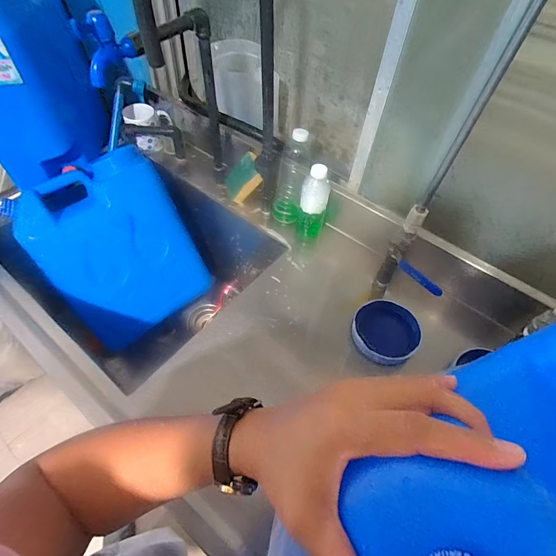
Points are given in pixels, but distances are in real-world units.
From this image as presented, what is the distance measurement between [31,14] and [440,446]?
3.089ft

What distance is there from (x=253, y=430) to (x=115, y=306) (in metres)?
0.712

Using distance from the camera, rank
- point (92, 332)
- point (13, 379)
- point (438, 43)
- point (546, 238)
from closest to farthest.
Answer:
1. point (438, 43)
2. point (546, 238)
3. point (92, 332)
4. point (13, 379)

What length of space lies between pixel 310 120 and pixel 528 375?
0.750m

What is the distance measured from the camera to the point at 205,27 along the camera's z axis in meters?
0.572

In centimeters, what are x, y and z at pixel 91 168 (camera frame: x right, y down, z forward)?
(-43.6, -25.7, 79.5)

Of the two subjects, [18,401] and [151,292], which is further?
[18,401]

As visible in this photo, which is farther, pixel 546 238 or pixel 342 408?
pixel 546 238

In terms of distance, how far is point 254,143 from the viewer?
33.54 inches

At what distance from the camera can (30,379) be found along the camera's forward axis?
1357 millimetres

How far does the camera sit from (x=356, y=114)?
2.424ft

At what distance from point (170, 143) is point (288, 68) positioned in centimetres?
35.6

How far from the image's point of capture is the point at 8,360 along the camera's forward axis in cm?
115.6

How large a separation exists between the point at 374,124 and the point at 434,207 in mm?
210

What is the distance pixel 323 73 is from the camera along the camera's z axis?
2.400 feet

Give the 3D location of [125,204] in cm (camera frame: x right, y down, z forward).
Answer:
(-34.2, -16.4, 76.2)

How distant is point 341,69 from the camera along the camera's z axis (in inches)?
27.59

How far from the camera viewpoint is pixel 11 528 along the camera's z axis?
241mm

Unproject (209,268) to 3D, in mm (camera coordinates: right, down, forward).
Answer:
(-212, -30, 1059)

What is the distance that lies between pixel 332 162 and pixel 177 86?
1.858ft

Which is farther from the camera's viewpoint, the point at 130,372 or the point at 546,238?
the point at 130,372

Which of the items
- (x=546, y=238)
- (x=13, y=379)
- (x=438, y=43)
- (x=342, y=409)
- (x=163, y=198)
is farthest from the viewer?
(x=13, y=379)

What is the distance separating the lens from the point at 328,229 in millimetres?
846
